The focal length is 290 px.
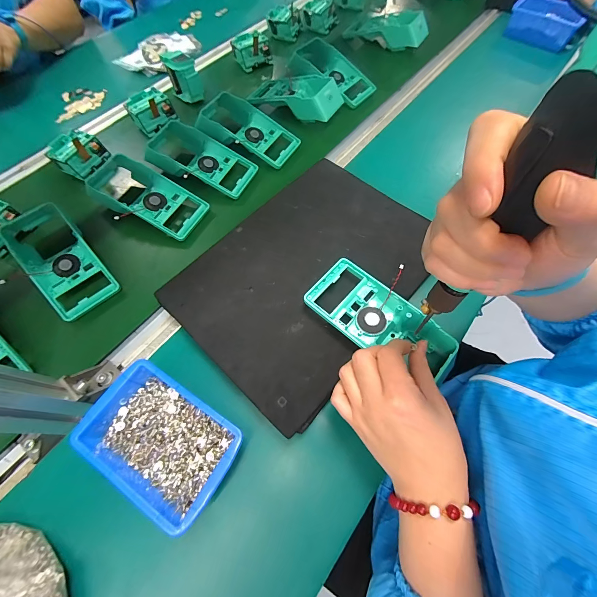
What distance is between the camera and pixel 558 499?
18.3 cm

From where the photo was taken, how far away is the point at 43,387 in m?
0.284

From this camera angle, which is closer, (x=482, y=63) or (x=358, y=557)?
(x=358, y=557)

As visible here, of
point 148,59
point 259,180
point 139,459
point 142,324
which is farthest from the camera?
point 148,59

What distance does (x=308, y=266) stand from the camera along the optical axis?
0.389 meters

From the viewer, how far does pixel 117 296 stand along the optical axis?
0.409 metres

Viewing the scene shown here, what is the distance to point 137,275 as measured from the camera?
1.394ft

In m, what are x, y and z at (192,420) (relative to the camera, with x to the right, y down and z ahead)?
(-0.114, 0.132, 0.313)

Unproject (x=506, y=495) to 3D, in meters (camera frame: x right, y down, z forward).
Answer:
(0.143, 0.136, 0.199)

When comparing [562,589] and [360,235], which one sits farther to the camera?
[360,235]

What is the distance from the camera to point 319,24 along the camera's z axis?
0.714 metres

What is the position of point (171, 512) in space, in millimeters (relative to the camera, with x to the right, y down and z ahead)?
(-118, 198, 268)

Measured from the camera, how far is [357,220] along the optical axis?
0.420 metres

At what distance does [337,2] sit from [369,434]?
40.47 inches

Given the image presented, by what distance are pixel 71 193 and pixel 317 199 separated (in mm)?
460

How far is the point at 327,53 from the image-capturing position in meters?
0.619

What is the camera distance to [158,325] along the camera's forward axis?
1.272ft

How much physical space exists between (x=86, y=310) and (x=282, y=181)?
35.9 cm

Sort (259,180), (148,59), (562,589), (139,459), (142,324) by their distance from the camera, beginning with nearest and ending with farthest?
(562,589), (139,459), (142,324), (259,180), (148,59)

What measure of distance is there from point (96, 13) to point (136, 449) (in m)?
1.212

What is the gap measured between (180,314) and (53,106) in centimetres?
64.3

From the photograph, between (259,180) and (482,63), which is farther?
(482,63)

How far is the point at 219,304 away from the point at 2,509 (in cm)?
29.4
